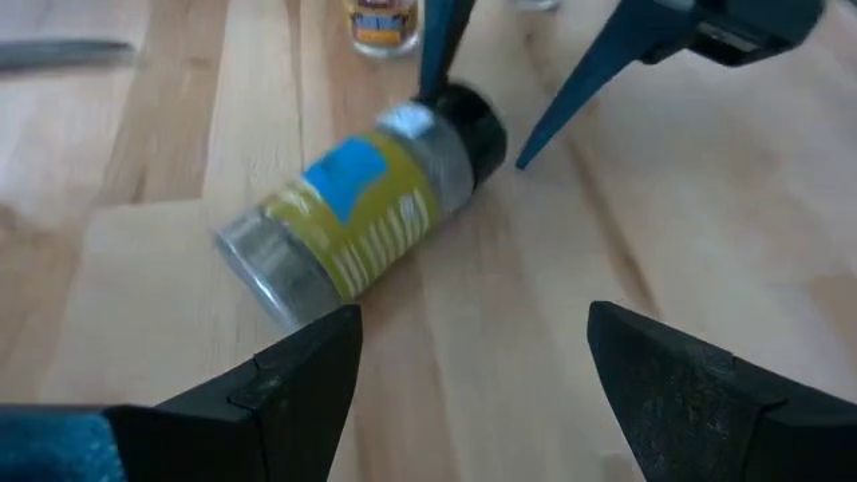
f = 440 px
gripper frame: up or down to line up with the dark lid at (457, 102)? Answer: up
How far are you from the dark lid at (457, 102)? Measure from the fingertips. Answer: approx 9.5 centimeters
